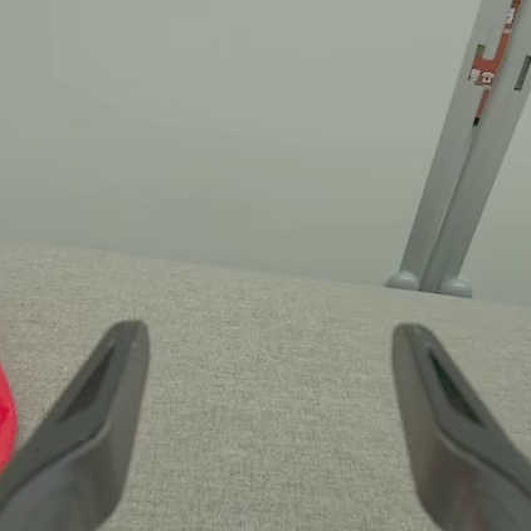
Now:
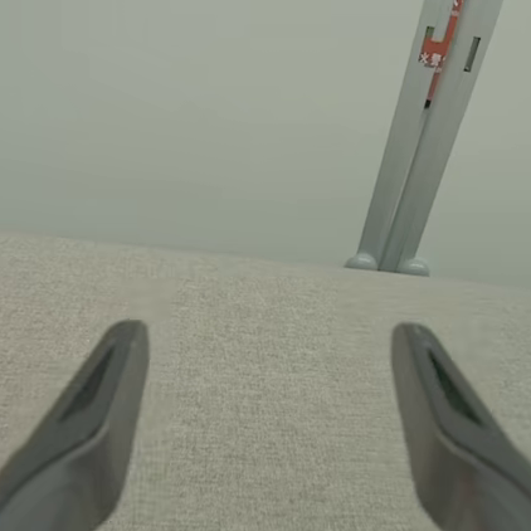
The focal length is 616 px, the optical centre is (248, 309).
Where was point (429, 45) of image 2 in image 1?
[480, 63]
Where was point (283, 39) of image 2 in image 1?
[332, 56]
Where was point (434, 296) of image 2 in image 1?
[481, 319]
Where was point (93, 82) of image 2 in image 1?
[141, 96]
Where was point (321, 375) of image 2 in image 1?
[377, 401]
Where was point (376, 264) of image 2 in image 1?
[418, 284]
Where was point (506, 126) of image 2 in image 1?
out of view
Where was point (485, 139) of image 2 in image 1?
out of view
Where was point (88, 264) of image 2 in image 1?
[139, 280]
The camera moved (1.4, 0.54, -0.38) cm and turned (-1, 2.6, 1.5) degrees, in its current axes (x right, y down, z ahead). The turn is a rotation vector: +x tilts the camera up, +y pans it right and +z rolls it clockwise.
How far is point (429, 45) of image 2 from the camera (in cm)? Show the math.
Same point in image 1: (480, 63)
Lens distortion: small
With the camera's turn undone = (480, 63) rotated by (1, -2.6, -1.5) degrees = (444, 49)
Disparity in x = 444 - 429 = 15 px
Pixels from centre = 444 - 248 = 196 px
Depth = (focal length * move right - pixels from centre * move ahead) / disparity = (616 * 1.4 - 196 * (-0.38)) / 15 = (862.4 - (-74.48)) / 15 = 936.88 / 15 = 62.5 cm
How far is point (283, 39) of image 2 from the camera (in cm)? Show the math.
Same point in image 1: (332, 56)
Lens distortion: small
With the camera's turn undone = (332, 56) rotated by (1, -2.6, -1.5) degrees = (297, 43)
Disparity in x = 297 - 283 = 14 px
Pixels from centre = 297 - 248 = 49 px
Depth = (focal length * move right - pixels from centre * move ahead) / disparity = (616 * 1.4 - 49 * (-0.38)) / 14 = (862.4 - (-18.62)) / 14 = 881.02 / 14 = 62.9 cm
